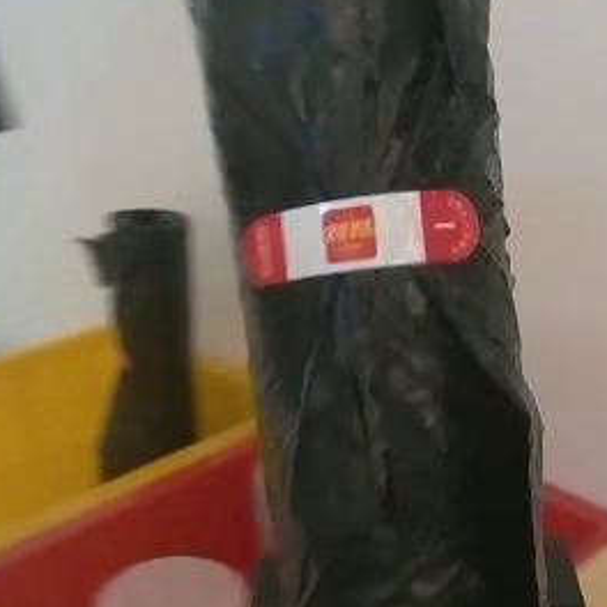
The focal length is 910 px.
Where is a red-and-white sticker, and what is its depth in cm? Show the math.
Location: (392, 228)
Opposite edges: (245, 251), (478, 221)
Apparent span = sqrt((478 - 245)**2 + (251 - 221)**2) = 235 px
Actual span ~ 3.2 cm
Depth = focal length * actual span / apparent span = 910 * 3.2 / 235 = 12.4 cm
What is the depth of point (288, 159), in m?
0.118
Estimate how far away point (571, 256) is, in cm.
37.3
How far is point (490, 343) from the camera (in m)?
0.124
